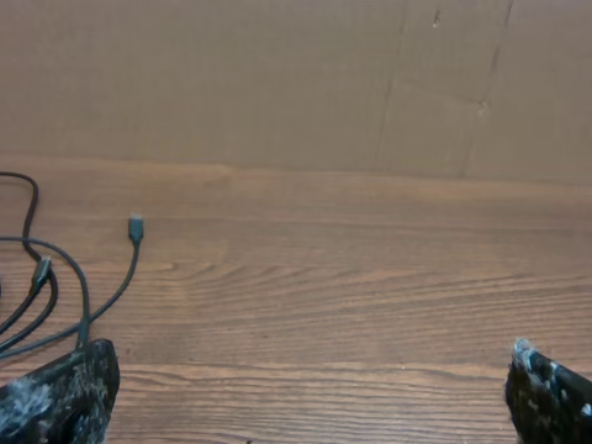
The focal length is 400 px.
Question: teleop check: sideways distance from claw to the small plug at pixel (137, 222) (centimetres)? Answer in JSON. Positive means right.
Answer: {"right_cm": -18.9}

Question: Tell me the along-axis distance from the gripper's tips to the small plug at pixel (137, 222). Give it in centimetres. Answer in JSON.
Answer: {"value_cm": 30.5}

